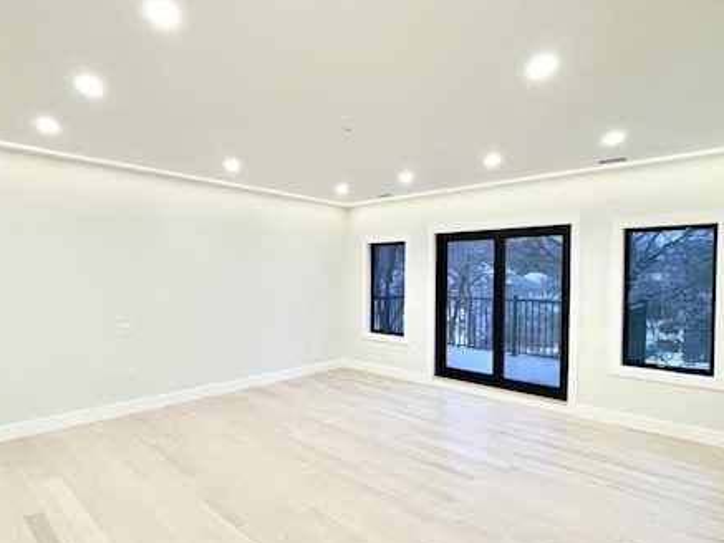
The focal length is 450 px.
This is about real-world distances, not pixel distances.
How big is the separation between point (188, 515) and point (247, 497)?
40cm

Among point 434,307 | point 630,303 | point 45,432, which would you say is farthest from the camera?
point 434,307

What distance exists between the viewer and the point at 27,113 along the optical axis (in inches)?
118

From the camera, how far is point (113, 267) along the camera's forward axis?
451 centimetres

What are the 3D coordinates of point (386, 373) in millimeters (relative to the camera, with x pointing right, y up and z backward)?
(342, -1542, -6677)

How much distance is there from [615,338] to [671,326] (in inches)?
19.0

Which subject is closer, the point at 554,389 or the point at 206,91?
the point at 206,91

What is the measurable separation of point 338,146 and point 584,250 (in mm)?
2950

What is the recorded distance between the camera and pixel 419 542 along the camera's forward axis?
8.13 ft

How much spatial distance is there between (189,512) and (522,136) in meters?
3.65

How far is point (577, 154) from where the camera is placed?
168 inches

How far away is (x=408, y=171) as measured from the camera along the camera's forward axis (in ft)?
15.9

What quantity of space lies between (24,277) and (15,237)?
1.21ft

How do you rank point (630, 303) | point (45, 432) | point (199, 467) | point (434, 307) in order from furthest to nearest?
1. point (434, 307)
2. point (630, 303)
3. point (45, 432)
4. point (199, 467)

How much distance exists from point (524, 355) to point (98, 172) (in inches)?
207

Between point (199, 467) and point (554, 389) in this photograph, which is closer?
point (199, 467)

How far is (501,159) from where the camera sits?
442 centimetres

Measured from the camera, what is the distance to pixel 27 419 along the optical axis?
3.87m

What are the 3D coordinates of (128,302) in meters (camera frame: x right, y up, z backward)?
(-2.53, -0.34, -4.61)

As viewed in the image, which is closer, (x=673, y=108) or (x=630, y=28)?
(x=630, y=28)

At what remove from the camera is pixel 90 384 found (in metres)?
4.29

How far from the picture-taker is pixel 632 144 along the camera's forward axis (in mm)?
3982

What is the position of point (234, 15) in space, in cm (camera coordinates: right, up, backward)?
(-57, 112, -196)
